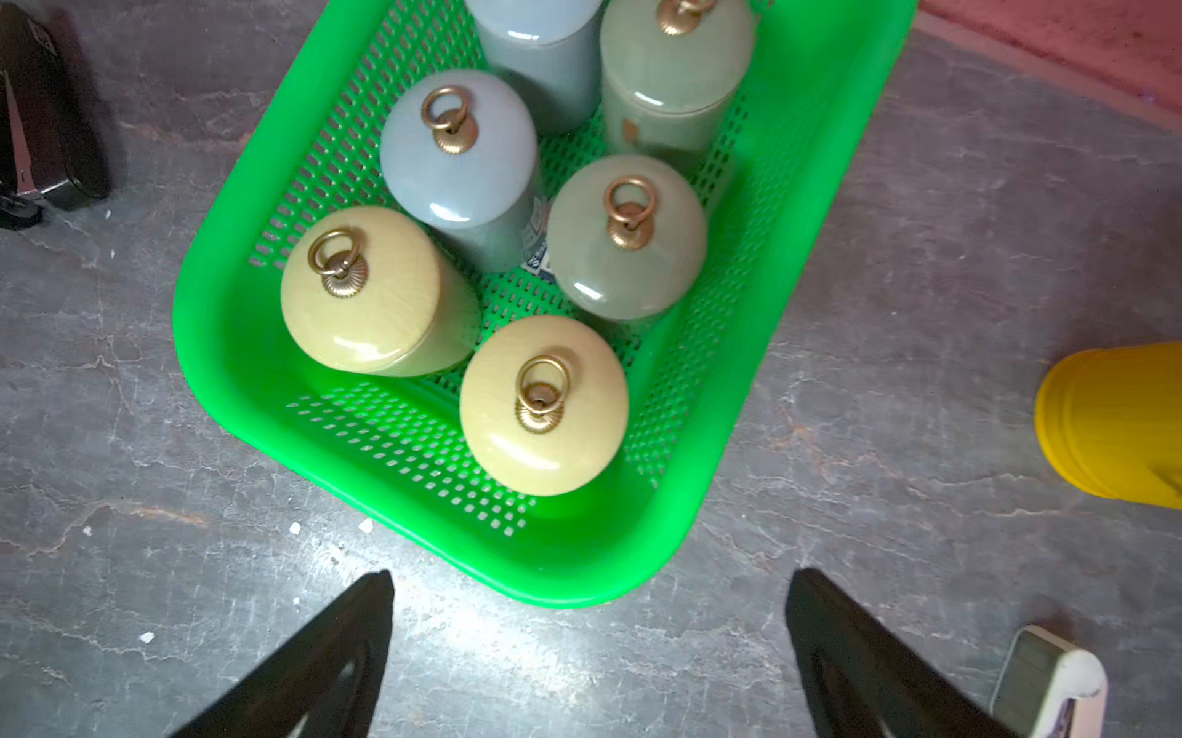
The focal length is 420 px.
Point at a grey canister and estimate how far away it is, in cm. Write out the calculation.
Position in the image: (457, 134)
Edges: (385, 181), (538, 164)
Span in the image = √((538 - 385)² + (181 - 164)²) = 154 px
True span ≈ 7.7 cm
Depth = focal length · true span / span in the image = 420 · 7.7 / 154 = 21.0 cm
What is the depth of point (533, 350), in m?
0.194
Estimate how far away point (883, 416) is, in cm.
28.3
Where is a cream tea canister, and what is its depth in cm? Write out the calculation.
Position in the image: (379, 303)
Edges: (313, 357), (437, 250)
Span in the image = √((437 - 313)² + (357 - 250)²) = 164 px
True span ≈ 7.6 cm
Depth = focal length · true span / span in the image = 420 · 7.6 / 164 = 19.5 cm
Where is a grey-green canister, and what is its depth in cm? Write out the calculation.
Position in the image: (675, 47)
Edges: (603, 87), (737, 87)
Span in the image = 737 - 603 = 134 px
True span ≈ 6.9 cm
Depth = focal length · true span / span in the image = 420 · 6.9 / 134 = 21.6 cm
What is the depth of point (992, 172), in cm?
29.7
